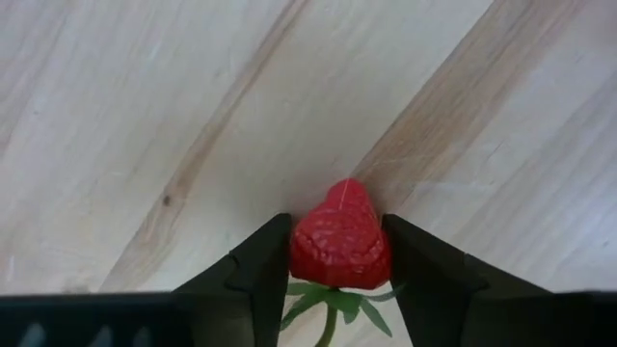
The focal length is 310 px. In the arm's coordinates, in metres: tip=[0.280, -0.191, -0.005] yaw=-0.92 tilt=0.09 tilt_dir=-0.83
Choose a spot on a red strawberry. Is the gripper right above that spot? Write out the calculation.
Red strawberry: at (339, 239)
Going straight down, the gripper lands at: (339, 230)
Gap right in the picture ≈ -0.003 m
Gap up in the picture ≈ 0.009 m, ignoring height (the point only appears below the landing spot because of the viewpoint)
Picture right, in the arm's axes = (cos(yaw), sin(yaw)) = (cos(-0.92), sin(-0.92)) = (0.606, -0.796)
Picture up, in the arm's axes = (-sin(yaw), cos(yaw)) = (0.796, 0.606)
Move = gap right × picture right + gap up × picture up = -0.003 × (0.606, -0.796) + 0.009 × (0.796, 0.606) = (0.005, 0.008) m
Goal = tip + move = (0.280, -0.191) + (0.005, 0.008) = (0.285, -0.183) m
Length of the move = √(0.005² + 0.008²) = 0.009 m
Lined up (within 0.02 m)? 0.009 < 0.02, so yes
